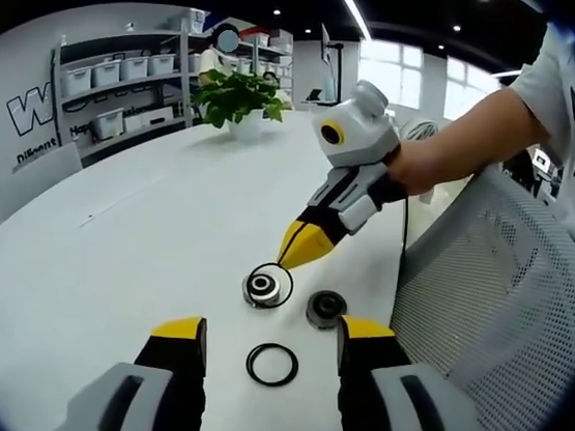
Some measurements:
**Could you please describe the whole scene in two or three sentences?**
A person wearing a gripper device with yellow tips on their hand holds a thin black ring over a large white table, where another black ring and two small round parts also lie. The yellow-tipped fingers of the camera's own gripper reach in from the bottom of the view. Behind the table are a leafy green plant, shelves of white bins and bright windows.

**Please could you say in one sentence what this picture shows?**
It shows a white table where a hand-worn gripper with yellow tips is handling a black ring next to small round parts, in a room with shelves and a plant.

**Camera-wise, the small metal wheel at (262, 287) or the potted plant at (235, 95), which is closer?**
the small metal wheel

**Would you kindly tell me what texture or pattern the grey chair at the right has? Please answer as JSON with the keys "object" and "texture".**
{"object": "grey chair", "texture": "mesh with many small holes"}

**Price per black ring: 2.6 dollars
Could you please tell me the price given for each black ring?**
2.6 dollars

